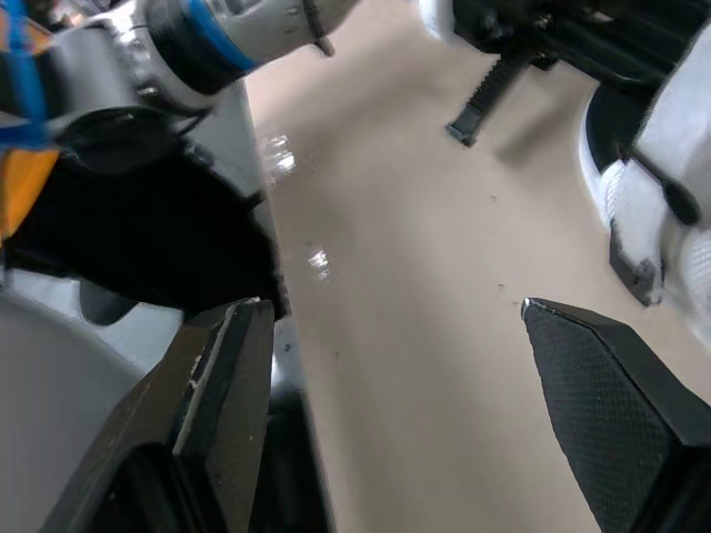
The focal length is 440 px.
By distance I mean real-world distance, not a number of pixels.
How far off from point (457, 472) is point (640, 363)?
117 mm

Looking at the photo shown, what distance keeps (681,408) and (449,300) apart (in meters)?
0.136

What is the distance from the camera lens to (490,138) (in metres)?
0.216

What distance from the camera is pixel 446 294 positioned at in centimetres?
19.8

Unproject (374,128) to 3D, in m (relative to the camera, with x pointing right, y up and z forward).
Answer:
(0.011, 0.087, 0.265)

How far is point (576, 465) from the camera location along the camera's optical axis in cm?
8.1

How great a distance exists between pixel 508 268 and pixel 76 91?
9.88 inches

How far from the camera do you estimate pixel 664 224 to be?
0.127 meters

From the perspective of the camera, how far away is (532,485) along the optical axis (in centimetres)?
15.0

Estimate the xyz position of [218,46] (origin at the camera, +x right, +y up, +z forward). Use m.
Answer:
(-0.070, 0.115, 0.220)

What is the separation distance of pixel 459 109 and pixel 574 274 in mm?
113

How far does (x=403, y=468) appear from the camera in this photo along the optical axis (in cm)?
17.8

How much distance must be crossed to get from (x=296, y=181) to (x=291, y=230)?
0.121 ft

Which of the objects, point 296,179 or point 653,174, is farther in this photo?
point 296,179

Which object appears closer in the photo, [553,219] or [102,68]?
[553,219]

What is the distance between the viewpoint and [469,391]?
176mm

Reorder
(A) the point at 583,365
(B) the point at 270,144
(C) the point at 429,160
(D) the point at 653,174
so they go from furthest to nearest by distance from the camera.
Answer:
(B) the point at 270,144
(C) the point at 429,160
(D) the point at 653,174
(A) the point at 583,365

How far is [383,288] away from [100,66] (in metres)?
0.203

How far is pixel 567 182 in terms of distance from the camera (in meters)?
0.187

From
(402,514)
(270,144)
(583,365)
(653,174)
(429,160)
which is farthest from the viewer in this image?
(270,144)

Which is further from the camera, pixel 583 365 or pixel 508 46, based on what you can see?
pixel 508 46

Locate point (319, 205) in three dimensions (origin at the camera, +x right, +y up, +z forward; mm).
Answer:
(-22, 40, 267)

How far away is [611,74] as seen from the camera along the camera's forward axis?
0.477ft
